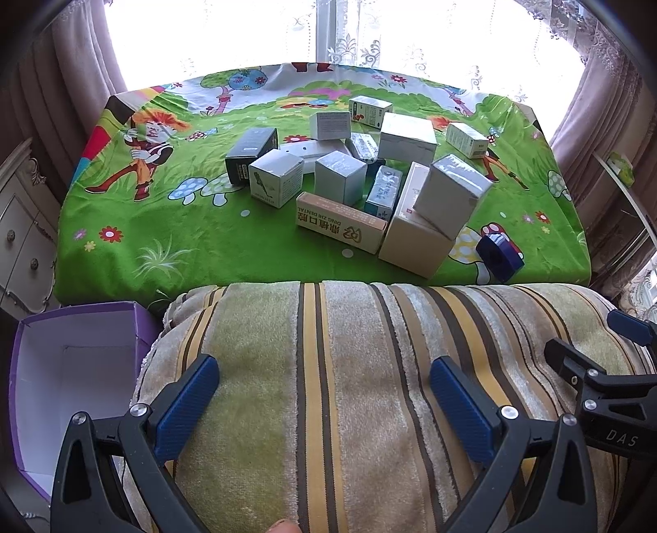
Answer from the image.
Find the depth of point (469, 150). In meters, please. Close to 0.322 m.
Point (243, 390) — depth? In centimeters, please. The camera is 9.9 cm from point (243, 390).
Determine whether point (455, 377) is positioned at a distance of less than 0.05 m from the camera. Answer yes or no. no
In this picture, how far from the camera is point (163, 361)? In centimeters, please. About 10.6 cm.
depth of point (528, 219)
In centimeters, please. Around 26.4 cm.
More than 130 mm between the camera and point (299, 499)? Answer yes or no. no
